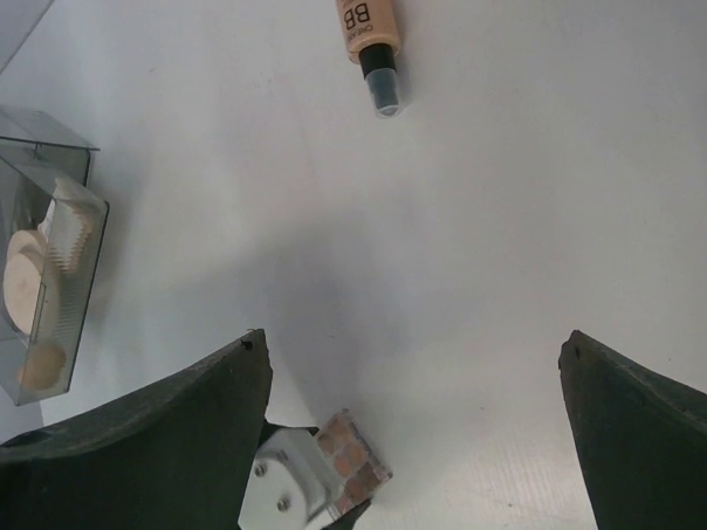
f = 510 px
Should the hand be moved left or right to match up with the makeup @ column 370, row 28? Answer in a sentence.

In the photo, the makeup @ column 370, row 28 is found to the left of the gripper.

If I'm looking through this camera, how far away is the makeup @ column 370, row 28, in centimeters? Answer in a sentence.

The makeup @ column 370, row 28 lies at roughly 32 cm from the camera.

